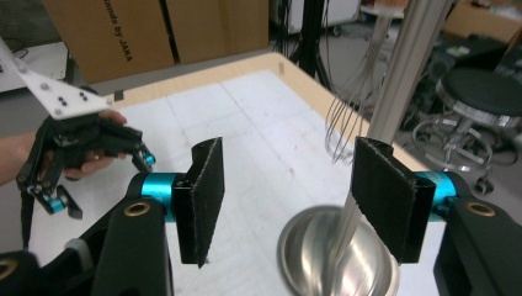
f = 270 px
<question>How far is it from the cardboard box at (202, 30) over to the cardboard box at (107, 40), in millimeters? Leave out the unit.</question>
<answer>632</answer>
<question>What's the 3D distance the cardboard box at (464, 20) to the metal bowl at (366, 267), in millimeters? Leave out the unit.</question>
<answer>2639</answer>
